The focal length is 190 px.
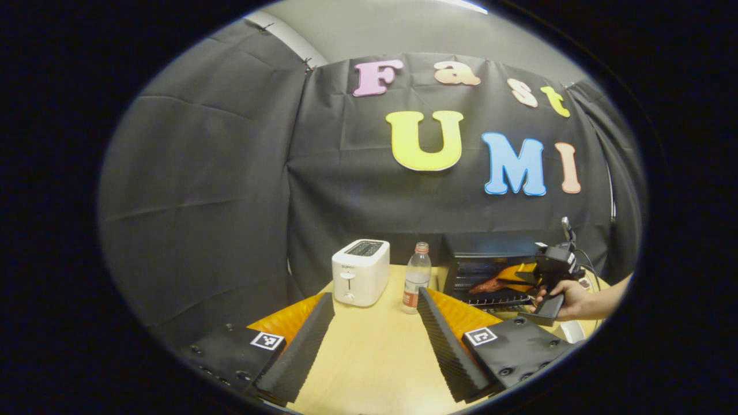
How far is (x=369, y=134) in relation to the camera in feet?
2.653

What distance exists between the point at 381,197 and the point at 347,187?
16.7 cm

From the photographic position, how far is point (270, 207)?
0.722 m

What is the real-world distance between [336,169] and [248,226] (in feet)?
1.606

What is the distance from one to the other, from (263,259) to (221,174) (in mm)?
437

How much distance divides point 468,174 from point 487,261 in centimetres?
49.9

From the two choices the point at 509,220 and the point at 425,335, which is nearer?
the point at 425,335

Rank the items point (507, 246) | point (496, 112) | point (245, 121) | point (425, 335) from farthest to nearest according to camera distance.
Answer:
point (496, 112)
point (245, 121)
point (507, 246)
point (425, 335)

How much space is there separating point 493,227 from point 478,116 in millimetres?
613

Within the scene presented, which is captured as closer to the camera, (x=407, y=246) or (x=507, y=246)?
(x=507, y=246)

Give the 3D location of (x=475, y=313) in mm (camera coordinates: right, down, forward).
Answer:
(69, 76, 88)

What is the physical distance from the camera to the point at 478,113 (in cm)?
67.2

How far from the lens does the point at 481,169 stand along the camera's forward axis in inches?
27.62

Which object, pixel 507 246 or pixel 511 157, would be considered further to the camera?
pixel 511 157

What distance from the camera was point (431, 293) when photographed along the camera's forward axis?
0.426 feet

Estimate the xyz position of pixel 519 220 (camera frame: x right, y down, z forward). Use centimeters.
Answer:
(71.1, 5.0, 66.1)

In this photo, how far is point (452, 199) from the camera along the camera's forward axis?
2.449ft

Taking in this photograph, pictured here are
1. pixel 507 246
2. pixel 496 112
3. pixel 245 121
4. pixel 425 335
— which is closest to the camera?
pixel 425 335

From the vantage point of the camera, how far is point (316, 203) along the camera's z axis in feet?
2.845

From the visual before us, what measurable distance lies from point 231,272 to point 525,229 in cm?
130.0

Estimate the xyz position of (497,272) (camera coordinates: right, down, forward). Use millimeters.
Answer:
(334, 181, 369)

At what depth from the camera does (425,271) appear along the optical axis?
1.384 ft

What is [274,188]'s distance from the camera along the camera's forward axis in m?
0.742
